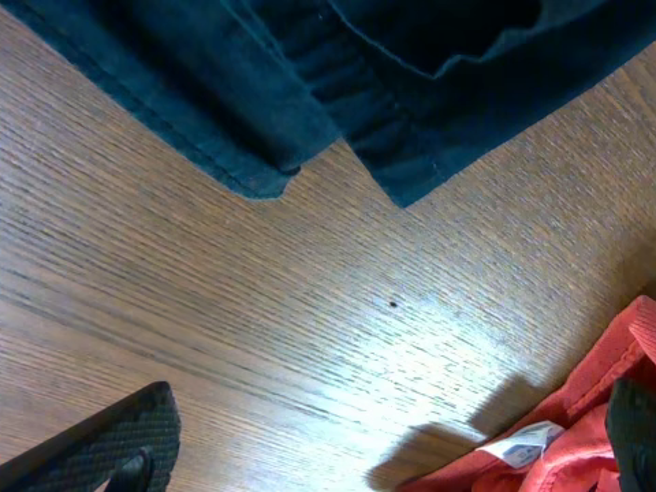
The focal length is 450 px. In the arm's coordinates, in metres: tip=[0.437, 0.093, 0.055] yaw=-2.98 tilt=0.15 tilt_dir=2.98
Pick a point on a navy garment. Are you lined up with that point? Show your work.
Navy garment: at (256, 79)
Where the gripper would land: (366, 256)
Error right in the image ≈ -0.023 m
Error up in the image ≈ 0.062 m
Image right, in the arm's axes = (cos(yaw), sin(yaw)) = (cos(-2.98), sin(-2.98)) = (-0.987, -0.161)
Image up, in the arm's axes = (-sin(yaw), cos(yaw)) = (0.161, -0.987)
Move = error right · image right + error up · image up = -0.023 · (-0.987, -0.161) + 0.062 · (0.161, -0.987) = (0.033, -0.057) m
Goal = tip + move = (0.437, 0.093) + (0.033, -0.057) = (0.470, 0.036) m
Distance to move = √(0.033² + (-0.057)²) = 0.066 m
Lined up (within 0.02 m)? 0.066 ≥ 0.02, so no
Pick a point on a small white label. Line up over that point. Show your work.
Small white label: at (518, 450)
Where the gripper would land: (366, 256)
Error right in the image ≈ 0.067 m
Error up in the image ≈ -0.104 m
Image right, in the arm's axes = (cos(yaw), sin(yaw)) = (cos(-2.98), sin(-2.98)) = (-0.987, -0.161)
Image up, in the arm's axes = (-sin(yaw), cos(yaw)) = (0.161, -0.987)
Move = error right · image right + error up · image up = 0.067 · (-0.987, -0.161) + (-0.104) · (0.161, -0.987) = (-0.083, 0.092) m
Goal = tip + move = (0.437, 0.093) + (-0.083, 0.092) = (0.354, 0.185) m
Distance to move = √((-0.083)² + 0.092²) = 0.124 m
Lined up to begin with (within 0.02 m)? 0.124 ≥ 0.02, so no
